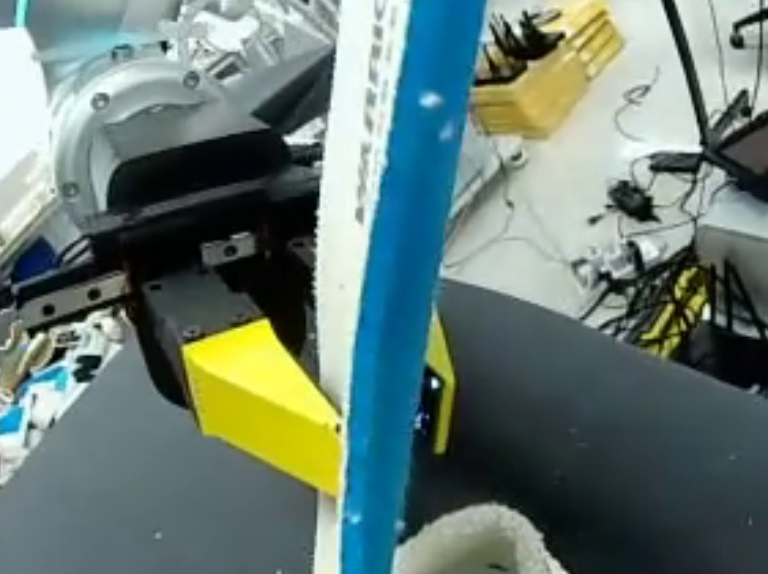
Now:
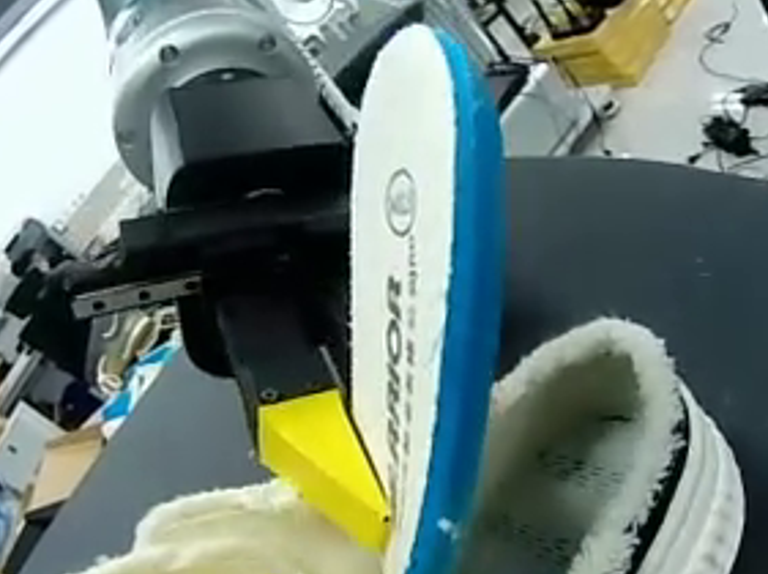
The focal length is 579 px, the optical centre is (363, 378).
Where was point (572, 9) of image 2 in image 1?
[494, 57]
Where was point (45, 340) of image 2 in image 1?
out of view
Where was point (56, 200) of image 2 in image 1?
out of view
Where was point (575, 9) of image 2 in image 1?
[497, 58]
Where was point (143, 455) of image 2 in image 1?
[49, 505]
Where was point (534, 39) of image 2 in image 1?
hidden
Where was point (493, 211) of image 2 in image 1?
moved
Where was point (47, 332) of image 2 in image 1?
out of view
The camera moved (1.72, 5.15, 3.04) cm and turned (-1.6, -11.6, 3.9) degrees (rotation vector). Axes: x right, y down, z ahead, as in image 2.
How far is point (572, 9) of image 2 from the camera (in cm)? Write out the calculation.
Same point in image 1: (494, 57)
Lens distortion: too large to triangulate
Estimated depth ~ 175.0 cm
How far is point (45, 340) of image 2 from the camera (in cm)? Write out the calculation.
Same point in image 1: out of view, so can't triangulate
Estimated depth ~ 288.4 cm
